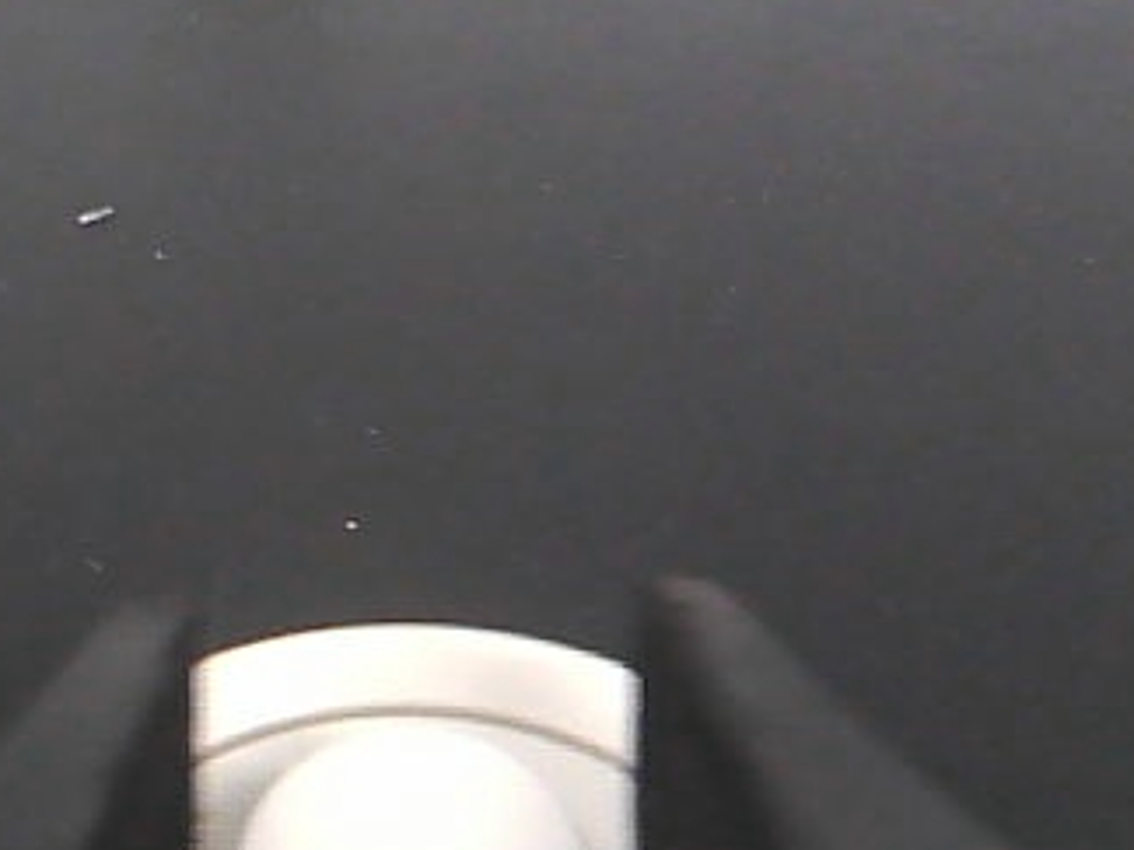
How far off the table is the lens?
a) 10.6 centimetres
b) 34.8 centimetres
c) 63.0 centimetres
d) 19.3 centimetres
d)
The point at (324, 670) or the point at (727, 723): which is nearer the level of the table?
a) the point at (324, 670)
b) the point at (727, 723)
a)
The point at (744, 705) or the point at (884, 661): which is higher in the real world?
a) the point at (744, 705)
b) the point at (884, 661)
a)
